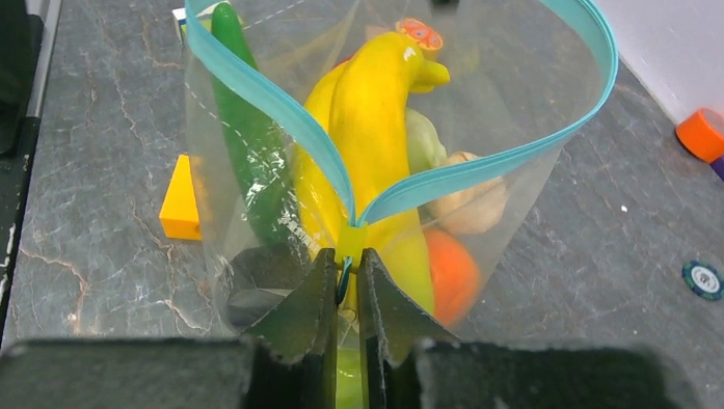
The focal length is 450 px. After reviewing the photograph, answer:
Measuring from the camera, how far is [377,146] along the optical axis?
0.176 meters

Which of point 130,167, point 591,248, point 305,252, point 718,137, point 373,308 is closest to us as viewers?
point 373,308

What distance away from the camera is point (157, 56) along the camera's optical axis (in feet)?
1.583

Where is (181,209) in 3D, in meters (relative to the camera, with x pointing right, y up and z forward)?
(-0.141, -0.004, 0.347)

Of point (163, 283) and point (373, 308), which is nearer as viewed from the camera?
point (373, 308)

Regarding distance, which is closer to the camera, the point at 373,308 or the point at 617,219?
the point at 373,308

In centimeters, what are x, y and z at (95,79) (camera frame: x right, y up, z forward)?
(-27.2, 12.8, 45.0)

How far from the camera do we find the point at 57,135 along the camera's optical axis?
40.4 cm

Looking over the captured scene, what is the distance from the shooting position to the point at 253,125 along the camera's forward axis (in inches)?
6.96

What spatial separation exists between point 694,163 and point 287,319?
596 mm

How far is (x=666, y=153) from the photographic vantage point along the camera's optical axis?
1.719 ft

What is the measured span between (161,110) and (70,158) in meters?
0.093

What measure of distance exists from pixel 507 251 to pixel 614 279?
0.102 meters

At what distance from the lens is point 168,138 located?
422mm

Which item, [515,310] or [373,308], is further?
[515,310]

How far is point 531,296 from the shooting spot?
38.8 cm

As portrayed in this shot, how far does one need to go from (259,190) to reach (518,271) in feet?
0.961

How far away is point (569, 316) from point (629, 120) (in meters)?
0.295

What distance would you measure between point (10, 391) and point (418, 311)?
0.070m

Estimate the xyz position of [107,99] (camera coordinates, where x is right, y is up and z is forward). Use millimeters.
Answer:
(-252, 104, 437)

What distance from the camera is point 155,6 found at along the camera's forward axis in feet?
1.741

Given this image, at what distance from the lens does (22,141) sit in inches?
15.49

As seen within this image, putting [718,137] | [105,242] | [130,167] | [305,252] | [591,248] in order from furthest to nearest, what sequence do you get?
1. [718,137]
2. [591,248]
3. [130,167]
4. [105,242]
5. [305,252]
